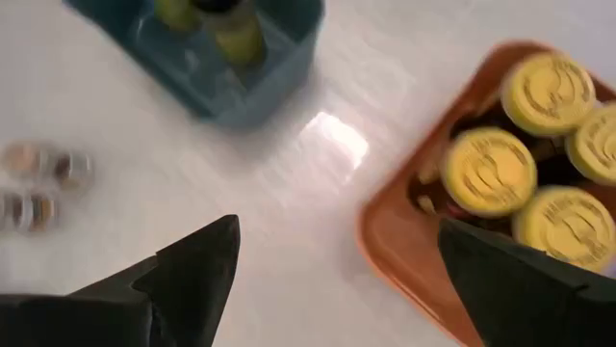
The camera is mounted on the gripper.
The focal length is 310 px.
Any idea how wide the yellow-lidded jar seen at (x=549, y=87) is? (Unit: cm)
5.0
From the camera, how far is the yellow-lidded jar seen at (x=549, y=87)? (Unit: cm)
18.8
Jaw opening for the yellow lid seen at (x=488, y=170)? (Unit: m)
0.051
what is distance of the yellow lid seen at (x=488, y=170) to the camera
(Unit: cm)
18.1
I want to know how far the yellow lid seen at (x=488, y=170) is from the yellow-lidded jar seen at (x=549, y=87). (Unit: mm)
66
